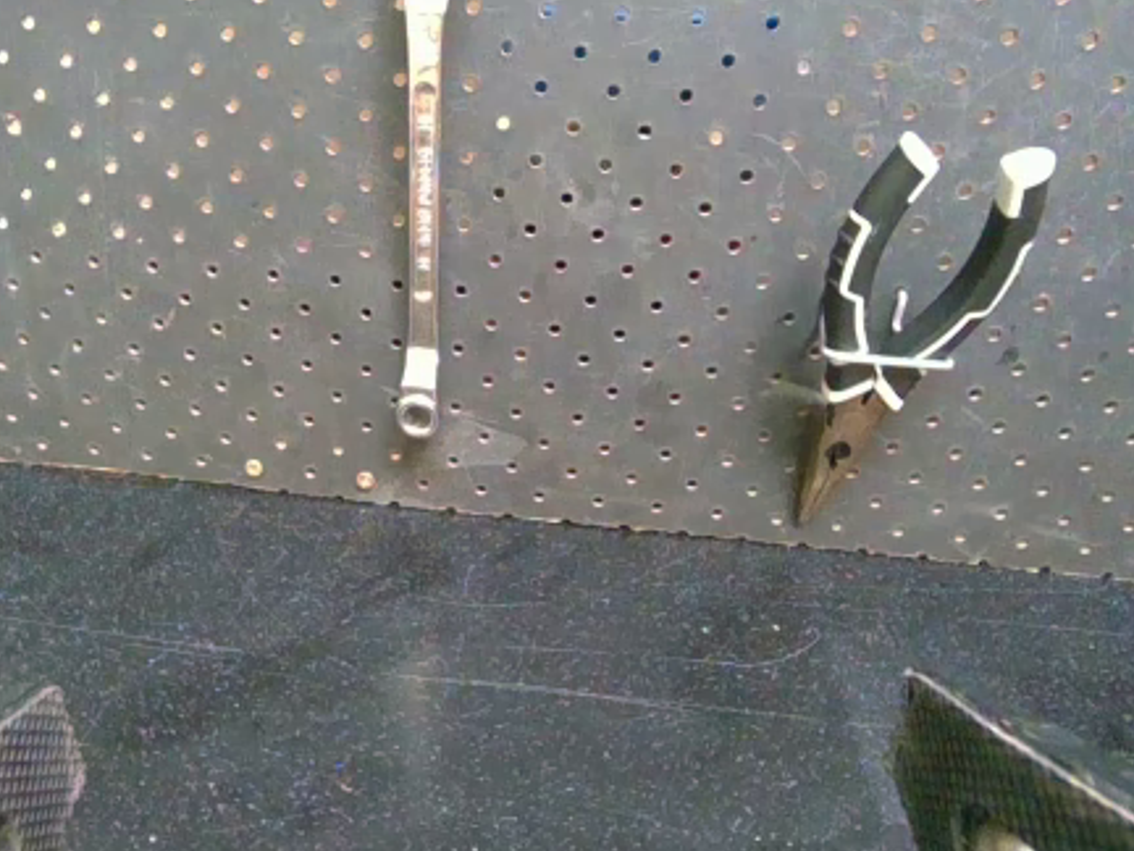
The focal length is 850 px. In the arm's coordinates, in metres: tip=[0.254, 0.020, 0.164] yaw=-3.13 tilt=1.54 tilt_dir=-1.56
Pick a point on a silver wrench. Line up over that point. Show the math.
Silver wrench: at (421, 193)
Going straight down, the gripper lands: below the picture
Offset right in the picture ~ -0.032 m
Offset up in the picture ~ 0.252 m
Picture right, in the arm's axes = (cos(yaw), sin(yaw)) = (cos(-3.13), sin(-3.13)) = (-1.000, -0.012)
Picture up, in the arm's axes = (-sin(yaw), cos(yaw)) = (0.012, -1.000)
Move = offset right * picture right + offset up * picture up = -0.032 * (-1.000, -0.012) + 0.252 * (0.012, -1.000) = (0.035, -0.252) m
Goal = tip + move = (0.254, 0.020) + (0.035, -0.252) = (0.289, -0.232) m
Distance to move = sqrt(0.035**2 + (-0.252)**2) = 0.254 m
Lined up before the move (within 0.02 m)? 0.254 >= 0.02, so no
